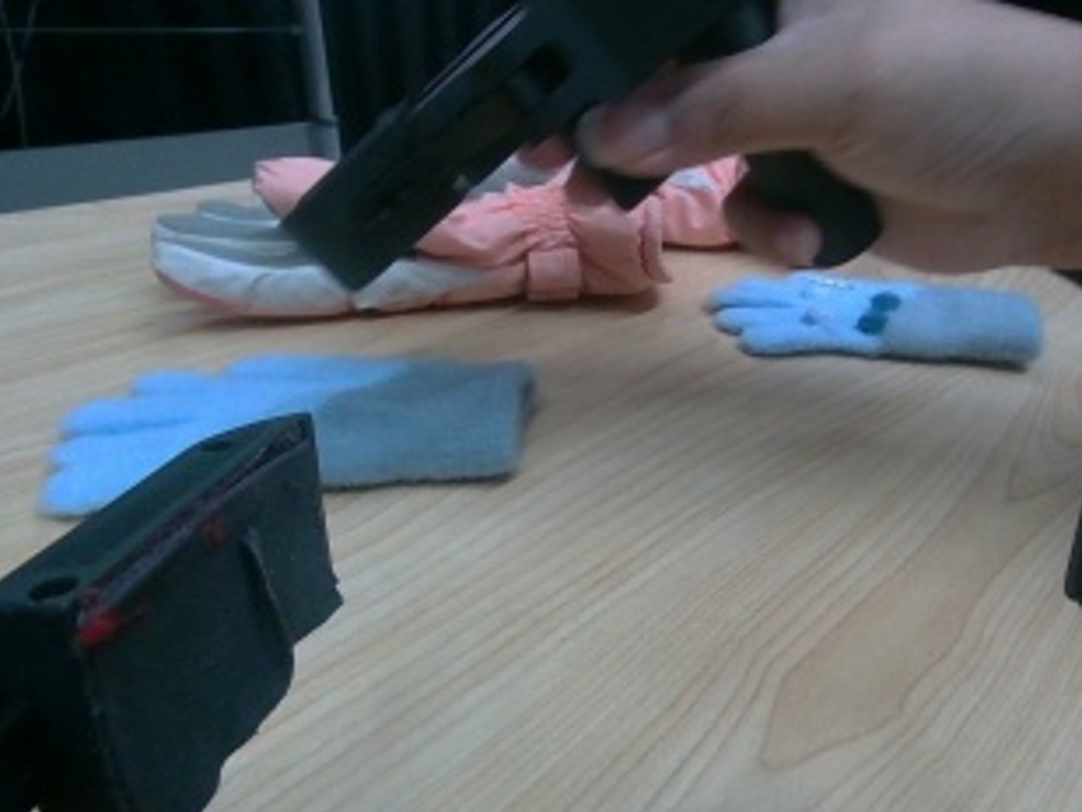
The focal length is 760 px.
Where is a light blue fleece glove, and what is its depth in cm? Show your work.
Location: (810, 313)
Edges: (715, 311), (1041, 325)
Span in the image = sqrt((1041 - 715)^2 + (325 - 311)^2) = 326 px
Real span: about 13.1 cm
Depth = focal length * real span / span in the image = 760 * 13.1 / 326 = 30.5 cm
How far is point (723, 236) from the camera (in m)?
0.397
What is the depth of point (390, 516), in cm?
20.6
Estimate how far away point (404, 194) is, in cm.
18.1
